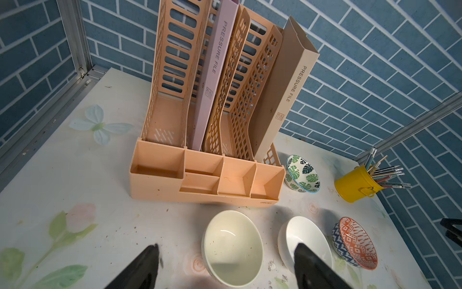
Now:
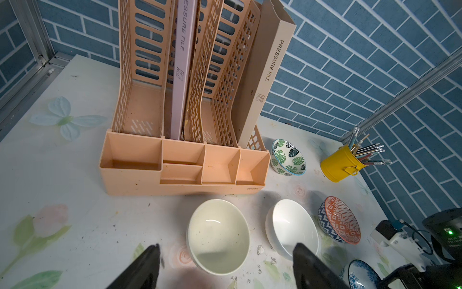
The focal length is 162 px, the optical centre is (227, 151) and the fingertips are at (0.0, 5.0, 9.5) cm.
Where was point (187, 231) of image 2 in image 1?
[202, 239]
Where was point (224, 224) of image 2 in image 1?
[238, 236]
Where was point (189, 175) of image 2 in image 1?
[206, 185]
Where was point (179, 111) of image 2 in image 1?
[204, 126]
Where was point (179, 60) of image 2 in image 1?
[209, 81]
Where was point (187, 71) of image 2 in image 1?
[215, 90]
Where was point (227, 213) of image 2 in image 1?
[241, 225]
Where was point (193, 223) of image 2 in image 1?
[208, 232]
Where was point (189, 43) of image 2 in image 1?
[221, 67]
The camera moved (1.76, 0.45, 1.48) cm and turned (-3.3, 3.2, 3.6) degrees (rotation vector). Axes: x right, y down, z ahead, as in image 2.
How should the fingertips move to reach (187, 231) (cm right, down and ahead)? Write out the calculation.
In image 1: (202, 239)
Lens distortion: small
Corrected for the turn = (202, 239) rotated by (3.3, -3.2, -3.6) degrees = (199, 230)
Shift in x = 199 - 187 = 12 px
Pixels from centre = 199 - 227 = -28 px
Depth = (focal length * move right - pixels from centre * move ahead) / shift = (162 * 1.76 - (-28) * 1.48) / 12 = (285.12 - (-41.44)) / 12 = 326.56 / 12 = 27.2 cm
Right of the camera: about -6.7 cm
Down from the camera: about 12.5 cm
Offset = (right, down, depth) - fingertips = (-6.7, 12.5, 27.2) - (0.0, 5.0, 9.5) = (-6.7, 7.5, 17.7) cm
Would the fingertips close on that exact spot? no
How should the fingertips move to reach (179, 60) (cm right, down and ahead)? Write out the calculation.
In image 1: (209, 81)
Lens distortion: small, but non-square pixels can throw off triangulation
Depth: about 20.5 cm
Right of the camera: about -6.1 cm
Down from the camera: about -10.8 cm
Offset = (right, down, depth) - fingertips = (-6.1, -10.8, 20.5) - (0.0, 5.0, 9.5) = (-6.1, -15.8, 11.0) cm
Would the fingertips close on that exact spot? no
